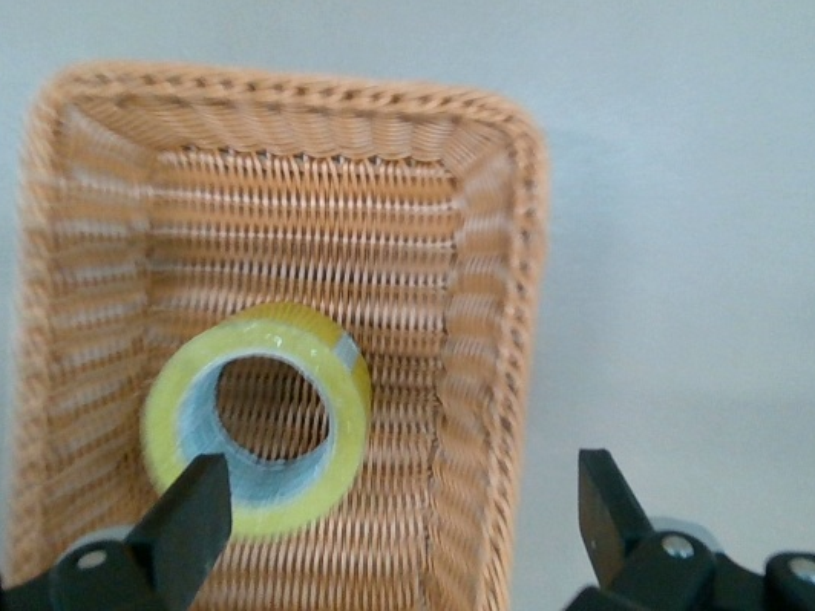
To line the gripper up with the tape at column 278, row 495, it needs to move 72 mm to the left.
The gripper is lined up with the basket at column 192, row 196 once it moves 128 mm to the left and 67 mm up.
Per the wrist feed, pointing the jaws at the tape at column 278, row 495 needs a move down.
Projected onto the approach axis, the distance from the fingertips to the tape at column 278, row 495 comes to 129 mm.
The forward distance from the fingertips along the tool axis to the basket at column 192, row 196 is 177 mm.
